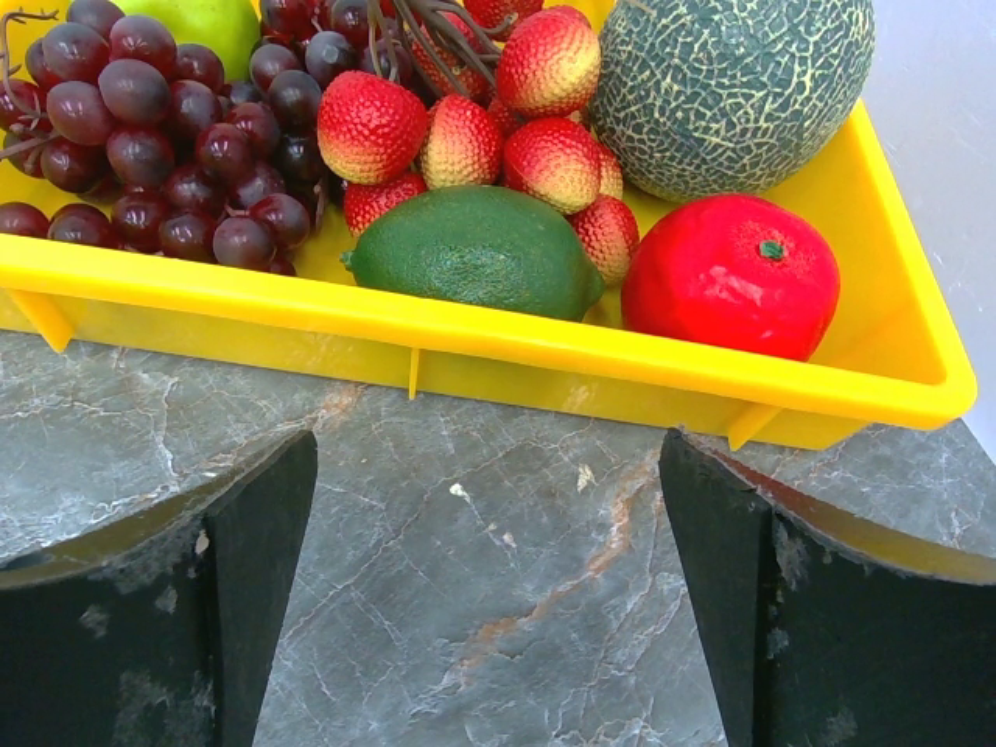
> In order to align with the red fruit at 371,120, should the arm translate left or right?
That's left.
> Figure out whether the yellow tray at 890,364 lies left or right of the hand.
Right, no doubt.
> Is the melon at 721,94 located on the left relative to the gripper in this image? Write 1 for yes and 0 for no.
0
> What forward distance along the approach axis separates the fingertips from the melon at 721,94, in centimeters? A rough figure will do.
It's 15 cm.
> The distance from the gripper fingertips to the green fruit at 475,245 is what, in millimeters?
About 78 mm from the green fruit at 475,245.
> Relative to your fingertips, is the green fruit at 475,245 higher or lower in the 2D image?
In the 2D image, the green fruit at 475,245 appears higher than the fingertips.
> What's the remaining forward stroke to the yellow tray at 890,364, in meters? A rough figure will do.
It's 0.06 m.
